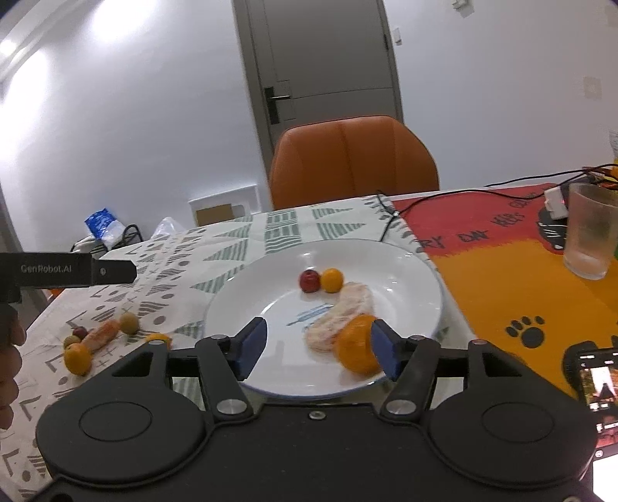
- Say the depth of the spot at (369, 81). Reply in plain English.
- The camera is separated from the spot at (369, 81) by 147.5 cm.
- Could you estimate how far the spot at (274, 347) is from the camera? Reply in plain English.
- The spot at (274, 347) is at a depth of 24.1 cm.
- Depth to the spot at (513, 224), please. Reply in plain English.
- The distance between the lens and the spot at (513, 224) is 38.2 cm.
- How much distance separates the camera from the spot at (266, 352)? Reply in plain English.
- Looking through the camera, the spot at (266, 352) is about 23.6 cm away.
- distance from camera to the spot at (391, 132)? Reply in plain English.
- The distance from the camera to the spot at (391, 132) is 77.4 cm.
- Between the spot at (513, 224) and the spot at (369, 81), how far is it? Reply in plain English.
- In the real scene, the spot at (369, 81) and the spot at (513, 224) are separated by 147.0 cm, point to point.
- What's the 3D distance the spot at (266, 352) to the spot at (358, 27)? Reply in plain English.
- Straight-line distance, the spot at (266, 352) to the spot at (358, 27): 182.2 cm.
